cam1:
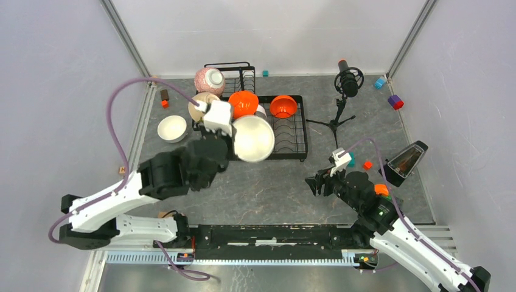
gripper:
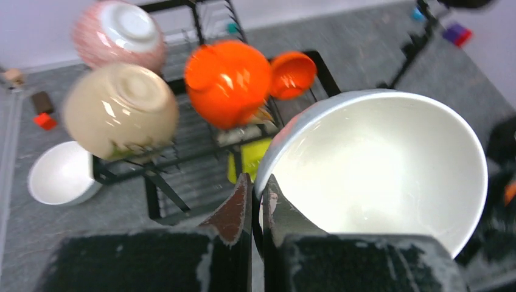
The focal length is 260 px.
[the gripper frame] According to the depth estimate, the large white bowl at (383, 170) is 16.6 centimeters from the camera.
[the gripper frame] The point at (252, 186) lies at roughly 12.0 centimeters from the camera.
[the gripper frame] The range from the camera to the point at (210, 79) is 29.1 centimeters.
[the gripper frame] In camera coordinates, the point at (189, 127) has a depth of 58.0 centimeters.
